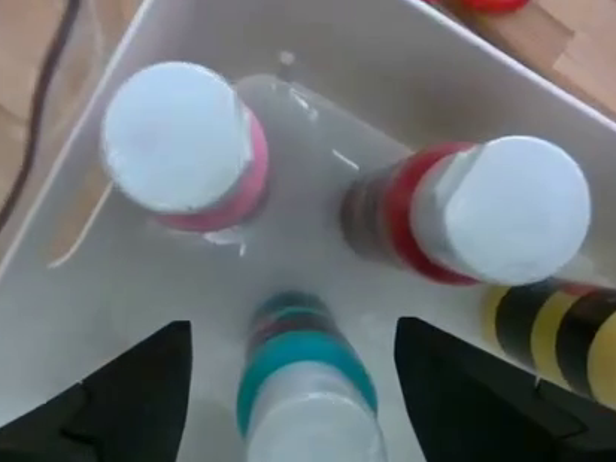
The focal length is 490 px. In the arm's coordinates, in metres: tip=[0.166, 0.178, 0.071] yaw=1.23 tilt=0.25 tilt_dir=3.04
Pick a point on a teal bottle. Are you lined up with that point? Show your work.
Teal bottle: at (309, 404)
Going straight down, the gripper lands at: (304, 348)
Offset right in the picture ≈ 0.000 m
Offset up in the picture ≈ -0.005 m
Picture right, in the arm's axes = (cos(yaw), sin(yaw)) = (cos(1.23), sin(1.23)) = (0.334, 0.942)
Picture up, in the arm's axes = (-sin(yaw), cos(yaw)) = (-0.942, 0.334)
Move = offset right · picture right + offset up · picture up = 0.000 · (0.334, 0.942) + (-0.005) · (-0.942, 0.334) = (0.005, -0.002) m
Goal = tip + move = (0.166, 0.178) + (0.005, -0.002) = (0.171, 0.176) m
Length of the move = √(0.005² + (-0.002)²) = 0.005 m
Lined up (within 0.02 m)? 0.005 < 0.02, so yes
